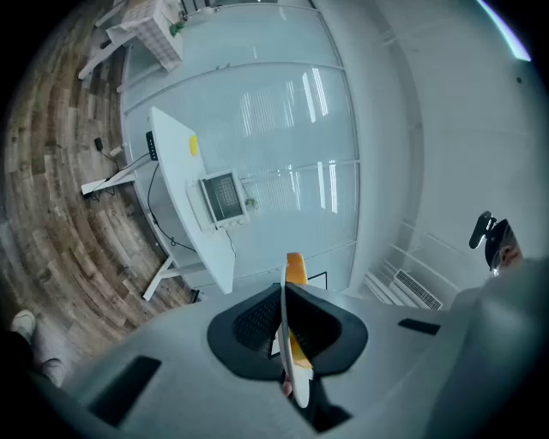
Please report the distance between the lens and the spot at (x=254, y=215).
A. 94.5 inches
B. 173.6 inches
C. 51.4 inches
C.
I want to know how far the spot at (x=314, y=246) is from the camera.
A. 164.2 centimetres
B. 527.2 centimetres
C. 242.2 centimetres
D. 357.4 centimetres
A.
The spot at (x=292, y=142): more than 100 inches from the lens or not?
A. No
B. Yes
A.
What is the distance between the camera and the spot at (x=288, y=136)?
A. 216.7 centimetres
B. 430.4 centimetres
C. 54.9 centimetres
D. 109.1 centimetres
D.
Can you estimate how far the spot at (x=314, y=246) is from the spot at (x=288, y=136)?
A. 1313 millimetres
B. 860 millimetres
A.
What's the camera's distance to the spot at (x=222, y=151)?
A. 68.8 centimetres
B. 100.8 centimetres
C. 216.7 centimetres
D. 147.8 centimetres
B.
